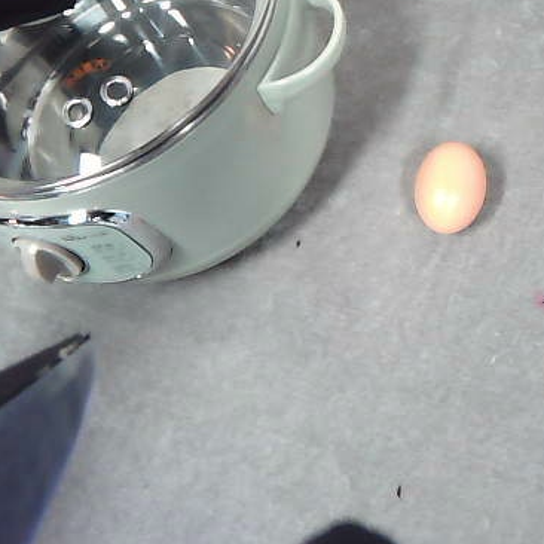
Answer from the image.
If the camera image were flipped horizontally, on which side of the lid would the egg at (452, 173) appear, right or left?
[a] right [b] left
b
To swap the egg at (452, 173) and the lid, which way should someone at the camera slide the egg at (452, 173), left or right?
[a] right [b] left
b
